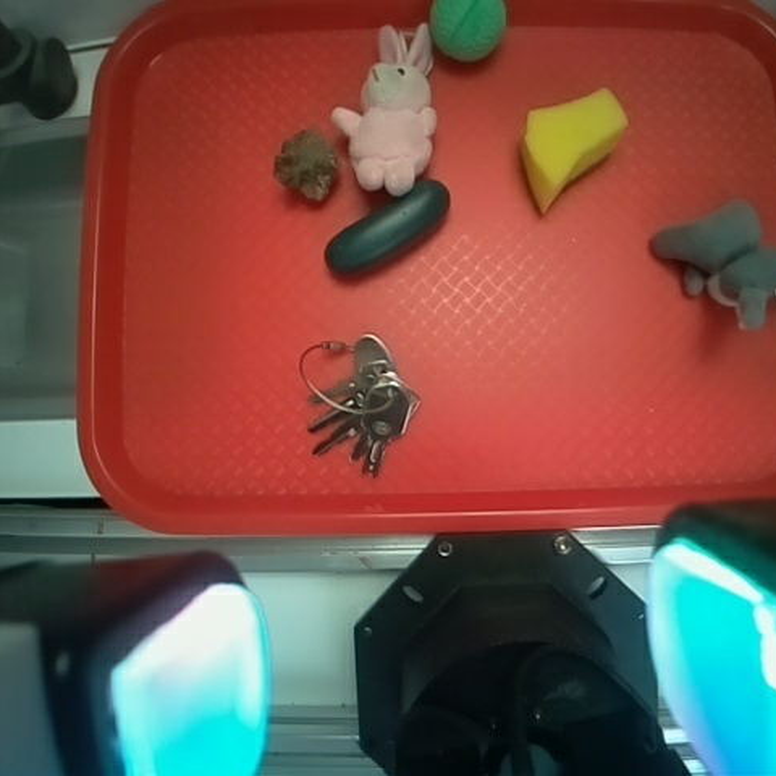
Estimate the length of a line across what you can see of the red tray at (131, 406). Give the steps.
Real size ~ 25.7 cm
Opposite edges: (463, 68), (463, 529)
Size in the image = 529 - 68 = 461 px
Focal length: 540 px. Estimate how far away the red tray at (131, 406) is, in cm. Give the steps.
Distance = focal length * real size / size in the image = 540 * 25.7 / 461 = 30.1 cm
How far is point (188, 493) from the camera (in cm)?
28.3
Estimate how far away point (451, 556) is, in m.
0.268
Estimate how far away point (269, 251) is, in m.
0.290
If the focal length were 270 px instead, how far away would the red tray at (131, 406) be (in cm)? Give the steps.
Distance = focal length * real size / size in the image = 270 * 25.7 / 461 = 15.1 cm
